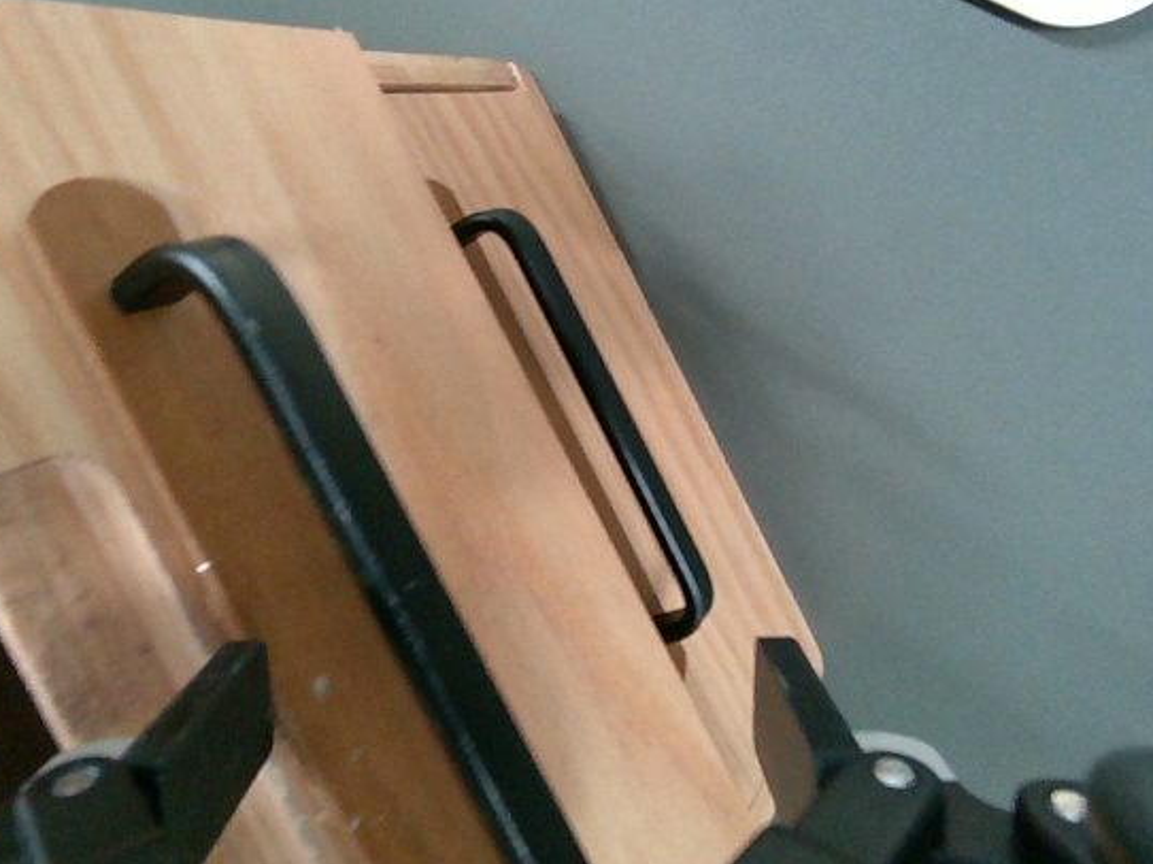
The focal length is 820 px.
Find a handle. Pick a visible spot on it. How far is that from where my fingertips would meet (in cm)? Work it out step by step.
Where the fingertips would meet: pixel (506, 652), depth ~ 15.5 cm
Handle: pixel (222, 269), depth ~ 13.6 cm
Forward = object depth - fingertip depth = 13.6 - 15.5 = -1.9 cm
Right of the fingertips ~ -4.6 cm
Down from the fingertips ~ -7.0 cm
Straight-line distance = sqrt(forward**2 + right**2 + down**2) = sqrt((-1.9)**2 + (-4.6)**2 + (-7.0)**2) = 8.6 cm
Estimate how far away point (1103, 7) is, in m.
0.282
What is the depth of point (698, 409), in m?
0.410
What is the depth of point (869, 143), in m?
0.336
